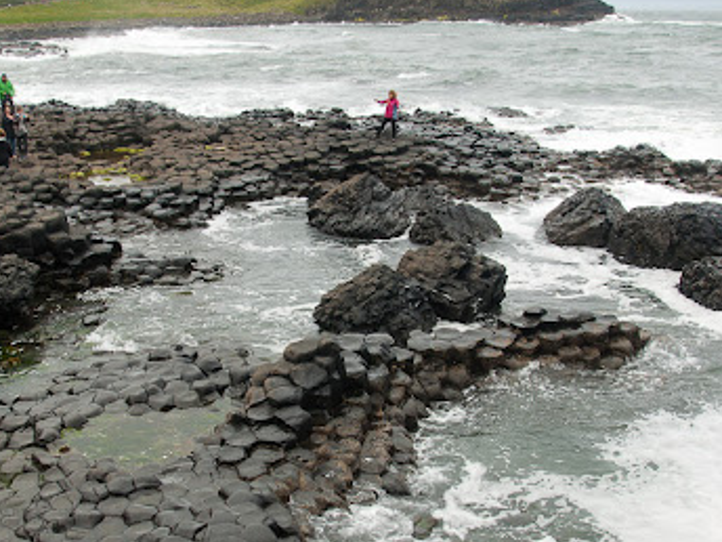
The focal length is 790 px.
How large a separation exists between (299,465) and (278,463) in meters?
0.25

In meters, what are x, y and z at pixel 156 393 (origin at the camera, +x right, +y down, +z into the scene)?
(-2.84, 1.70, 10.69)

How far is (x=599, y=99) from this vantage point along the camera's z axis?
41491 millimetres

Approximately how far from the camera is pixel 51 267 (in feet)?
51.2

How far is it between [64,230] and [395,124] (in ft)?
50.3

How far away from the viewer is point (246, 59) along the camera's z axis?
203 feet

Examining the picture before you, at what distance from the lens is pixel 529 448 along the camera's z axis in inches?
401

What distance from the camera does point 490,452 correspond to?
10064 mm

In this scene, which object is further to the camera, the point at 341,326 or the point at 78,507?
the point at 341,326

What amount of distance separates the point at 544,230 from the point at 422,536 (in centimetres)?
1306

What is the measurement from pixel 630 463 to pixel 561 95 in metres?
35.9

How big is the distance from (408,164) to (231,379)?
15450 millimetres

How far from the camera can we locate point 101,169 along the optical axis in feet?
77.6

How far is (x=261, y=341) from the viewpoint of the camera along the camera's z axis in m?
13.0

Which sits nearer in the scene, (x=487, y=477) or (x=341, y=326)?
(x=487, y=477)

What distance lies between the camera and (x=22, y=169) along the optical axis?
22.0 m

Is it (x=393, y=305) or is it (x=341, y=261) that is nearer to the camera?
(x=393, y=305)

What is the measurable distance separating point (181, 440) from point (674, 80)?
4536cm

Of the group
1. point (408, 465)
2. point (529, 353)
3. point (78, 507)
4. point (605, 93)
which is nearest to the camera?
point (78, 507)

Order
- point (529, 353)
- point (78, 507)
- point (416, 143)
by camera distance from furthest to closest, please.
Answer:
point (416, 143)
point (529, 353)
point (78, 507)

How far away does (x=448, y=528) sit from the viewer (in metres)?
8.47

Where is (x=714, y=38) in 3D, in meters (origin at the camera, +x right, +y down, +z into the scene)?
(35.53, -23.43, 83.60)

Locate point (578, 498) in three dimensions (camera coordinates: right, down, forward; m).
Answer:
(2.44, 2.59, 9.15)
